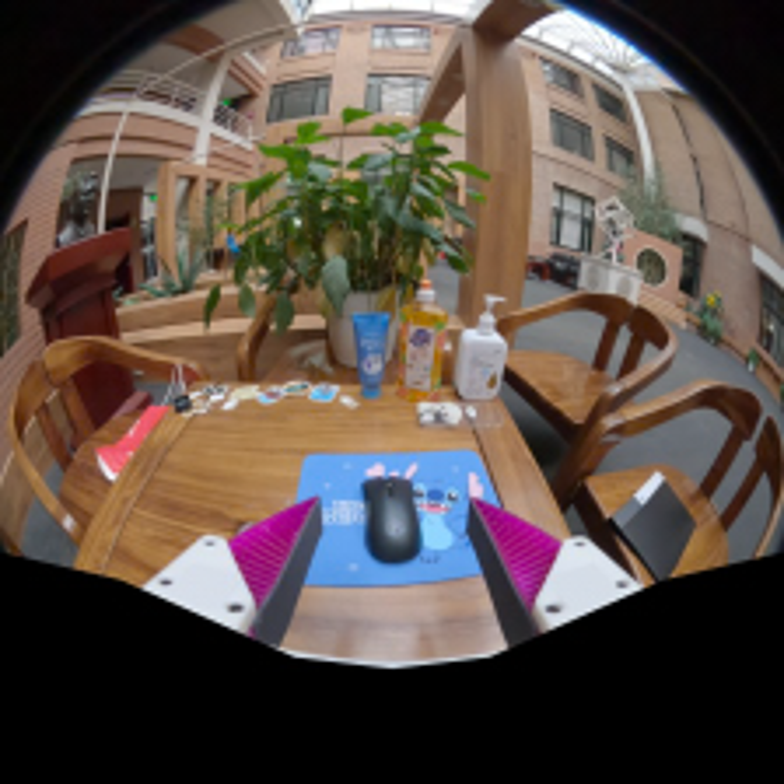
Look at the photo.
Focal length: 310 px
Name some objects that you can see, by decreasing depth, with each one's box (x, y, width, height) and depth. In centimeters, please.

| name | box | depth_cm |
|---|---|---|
| wooden chair | [497, 290, 182, 154] | 94.7 |
| wooden chair | [238, 294, 38, 88] | 90.9 |
| sticker | [308, 385, 32, 17] | 59.2 |
| sticker | [256, 385, 28, 21] | 58.5 |
| white pump bottle | [455, 294, 53, 105] | 53.7 |
| blue tube | [354, 312, 34, 87] | 52.4 |
| orange liquid bottle | [396, 280, 52, 122] | 51.2 |
| blue mouse pad | [298, 452, 199, 136] | 40.3 |
| black computer mouse | [364, 476, 56, 88] | 30.0 |

